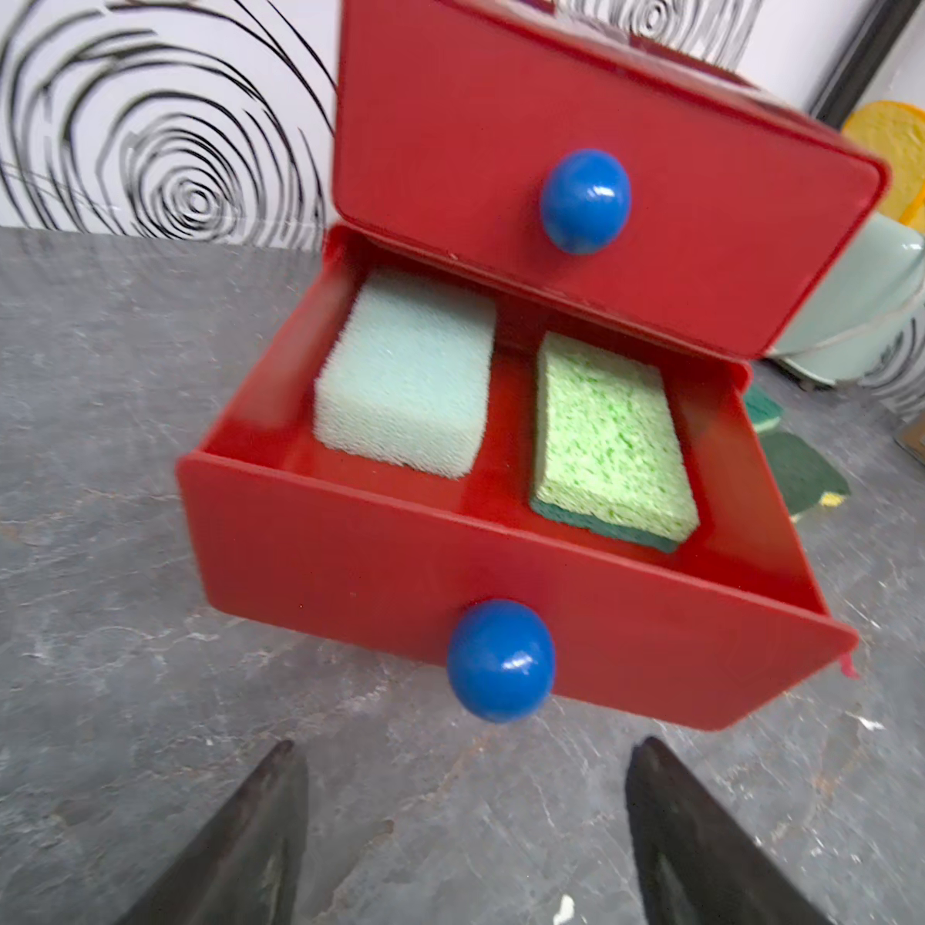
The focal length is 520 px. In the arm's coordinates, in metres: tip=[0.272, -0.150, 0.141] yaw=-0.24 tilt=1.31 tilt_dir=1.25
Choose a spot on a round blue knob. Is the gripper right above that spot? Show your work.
Round blue knob: at (503, 640)
Spot straight below the gripper: (355, 909)
Offset right in the picture ≈ 0.015 m
Offset up in the picture ≈ 0.035 m
Picture right, in the arm's axes = (cos(yaw), sin(yaw)) = (cos(-0.24), sin(-0.24)) = (0.971, -0.238)
Picture up, in the arm's axes = (-sin(yaw), cos(yaw)) = (0.238, 0.971)
Move = offset right * picture right + offset up * picture up = 0.015 * (0.971, -0.238) + 0.035 * (0.238, 0.971) = (0.023, 0.030) m
Goal = tip + move = (0.272, -0.150) + (0.023, 0.030) = (0.295, -0.120) m
Distance to move = sqrt(0.023^2 + 0.030^2) = 0.038 m
Lined up (within 0.02 m)? 0.038 >= 0.02, so no
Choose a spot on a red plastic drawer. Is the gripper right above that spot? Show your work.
Red plastic drawer: at (344, 547)
Spot straight below the gripper: (355, 909)
Offset right in the picture ≈ -0.030 m
Offset up in the picture ≈ 0.054 m
Picture right, in the arm's axes = (cos(yaw), sin(yaw)) = (cos(-0.24), sin(-0.24)) = (0.971, -0.238)
Picture up, in the arm's axes = (-sin(yaw), cos(yaw)) = (0.238, 0.971)
Move = offset right * picture right + offset up * picture up = -0.030 * (0.971, -0.238) + 0.054 * (0.238, 0.971) = (-0.016, 0.060) m
Goal = tip + move = (0.272, -0.150) + (-0.016, 0.060) = (0.256, -0.090) m
Distance to move = sqrt((-0.016)^2 + 0.060^2) = 0.062 m
Lined up (within 0.02 m)? 0.062 >= 0.02, so no
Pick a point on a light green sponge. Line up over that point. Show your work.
Light green sponge: at (611, 486)
Spot straight below the gripper: (355, 909)
Offset right in the picture ≈ 0.075 m
Offset up in the picture ≈ 0.122 m
Picture right, in the arm's axes = (cos(yaw), sin(yaw)) = (cos(-0.24), sin(-0.24)) = (0.971, -0.238)
Picture up, in the arm's axes = (-sin(yaw), cos(yaw)) = (0.238, 0.971)
Move = offset right * picture right + offset up * picture up = 0.075 * (0.971, -0.238) + 0.122 * (0.238, 0.971) = (0.102, 0.101) m
Goal = tip + move = (0.272, -0.150) + (0.102, 0.101) = (0.374, -0.049) m
Distance to move = sqrt(0.102^2 + 0.101^2) = 0.144 m
Lined up before moving (within 0.02 m)? 0.144 >= 0.02, so no
